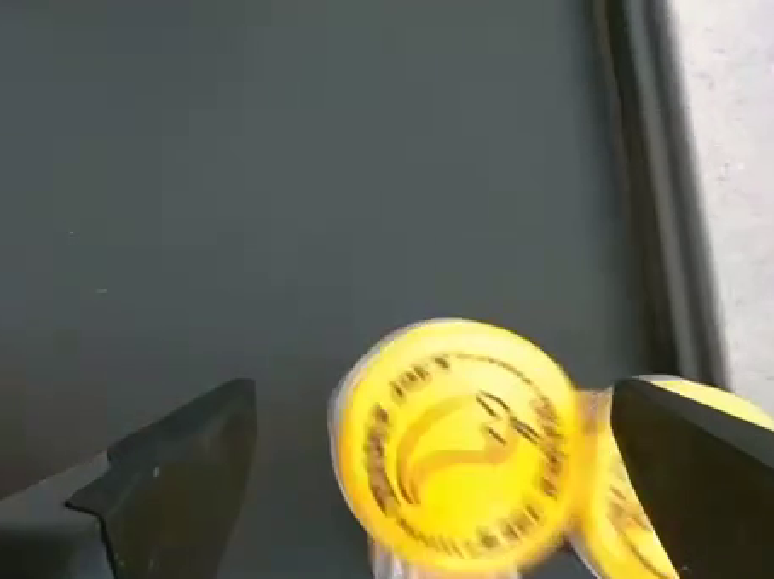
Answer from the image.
Hey, how wide's the yellow lid near x=457, y=423 (cm)? Just the number. 4.7
Give me the range from the camera to the yellow lid near x=457, y=423. Report lengths in cm. Just the number. 10.5
